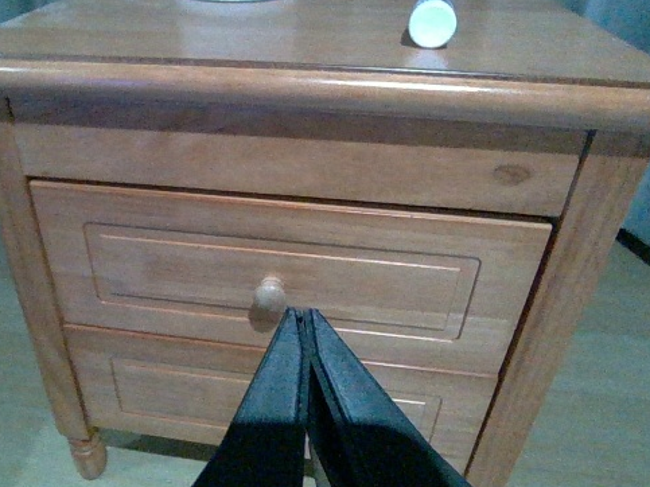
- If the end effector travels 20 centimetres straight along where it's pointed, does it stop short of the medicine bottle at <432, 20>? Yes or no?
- yes
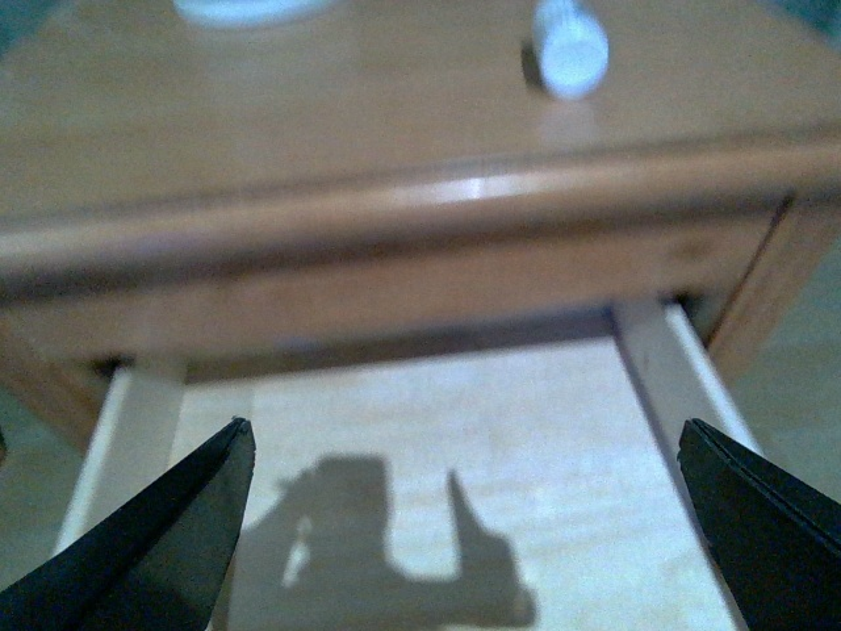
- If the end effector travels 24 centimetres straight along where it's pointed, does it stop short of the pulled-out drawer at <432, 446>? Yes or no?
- no
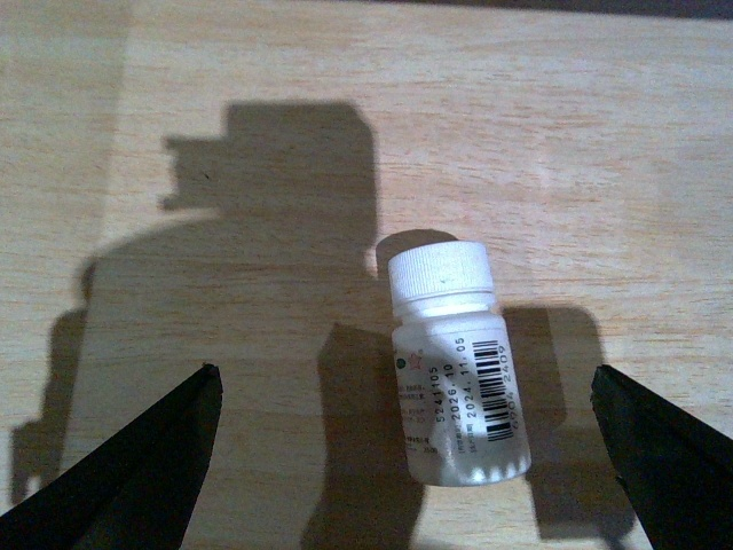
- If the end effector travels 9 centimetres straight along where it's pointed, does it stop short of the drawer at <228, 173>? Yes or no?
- no
